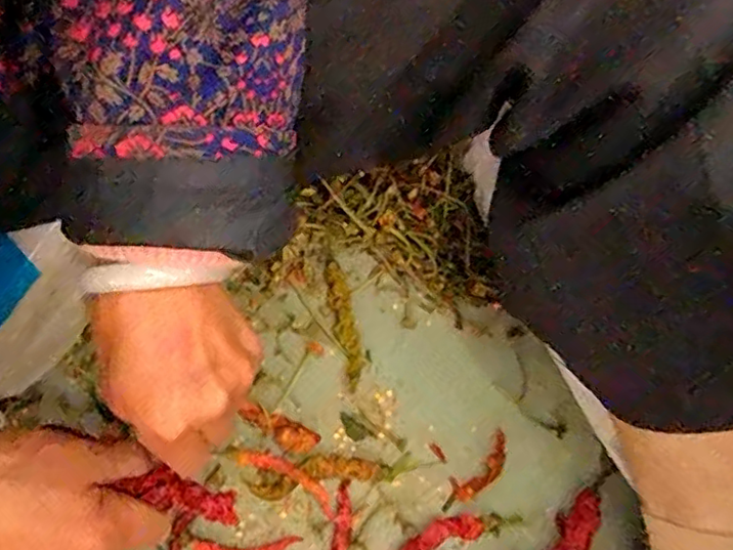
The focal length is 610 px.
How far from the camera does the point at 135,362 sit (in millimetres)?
259

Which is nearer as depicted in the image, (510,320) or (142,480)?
(142,480)

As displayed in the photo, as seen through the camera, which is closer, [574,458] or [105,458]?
[105,458]

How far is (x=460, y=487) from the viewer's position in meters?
0.41

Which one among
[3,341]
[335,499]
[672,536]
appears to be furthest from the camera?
[335,499]

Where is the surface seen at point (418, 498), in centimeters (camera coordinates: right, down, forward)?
(2.9, 13.7, 40.6)

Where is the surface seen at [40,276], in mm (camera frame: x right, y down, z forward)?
(-187, 0, 330)

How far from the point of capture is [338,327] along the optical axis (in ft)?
1.34

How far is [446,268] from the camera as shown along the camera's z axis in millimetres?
414

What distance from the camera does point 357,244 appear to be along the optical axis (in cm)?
41.2

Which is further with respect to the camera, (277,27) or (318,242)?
(318,242)

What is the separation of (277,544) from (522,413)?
17.6cm

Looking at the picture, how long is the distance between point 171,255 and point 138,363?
5.0cm

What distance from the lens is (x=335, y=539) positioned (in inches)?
15.48

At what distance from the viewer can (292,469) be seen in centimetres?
38.7

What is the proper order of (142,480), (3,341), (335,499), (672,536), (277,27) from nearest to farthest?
(277,27)
(142,480)
(3,341)
(672,536)
(335,499)

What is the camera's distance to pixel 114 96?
22.9 centimetres

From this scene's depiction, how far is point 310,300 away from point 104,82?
0.711 feet

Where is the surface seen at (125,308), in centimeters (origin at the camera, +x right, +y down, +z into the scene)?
(-10.6, 1.4, 25.8)

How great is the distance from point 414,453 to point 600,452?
0.12m

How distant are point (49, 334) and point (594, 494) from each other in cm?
34.3

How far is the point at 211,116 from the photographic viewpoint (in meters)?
0.24

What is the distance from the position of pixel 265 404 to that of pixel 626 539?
0.766 feet
